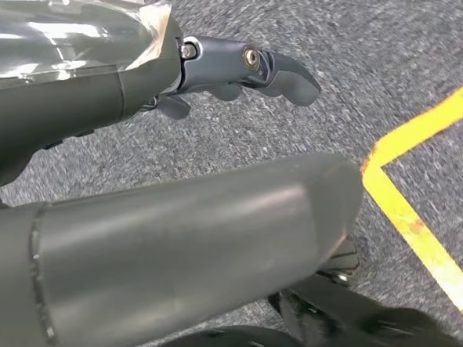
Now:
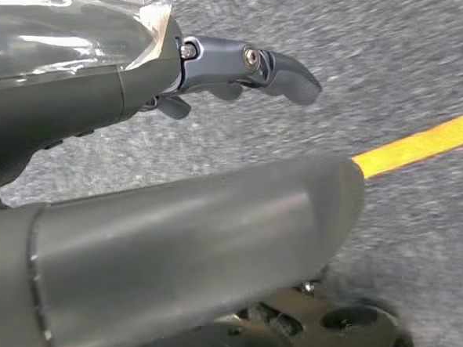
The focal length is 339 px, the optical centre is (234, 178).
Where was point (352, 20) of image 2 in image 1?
[336, 47]
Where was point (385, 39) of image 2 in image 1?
[366, 67]
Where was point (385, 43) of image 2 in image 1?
[366, 70]
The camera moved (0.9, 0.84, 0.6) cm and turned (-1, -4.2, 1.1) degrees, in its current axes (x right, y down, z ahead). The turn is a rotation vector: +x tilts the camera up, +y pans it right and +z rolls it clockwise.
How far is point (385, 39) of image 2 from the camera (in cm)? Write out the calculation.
In image 1: (366, 67)
Lens distortion: small
Without the rotation = (366, 67) rotated by (1, 4.2, -1.1) degrees = (394, 54)
Disparity in y = 54 - 39 = 15 px
Pixels from centre = 54 - 178 = -124 px
Depth = (focal length * move down - pixels from centre * move ahead) / disparity = (339 * 0.84 - (-124) * 0.6) / 15 = (284.76 - (-74.4)) / 15 = 359.16 / 15 = 23.9 cm
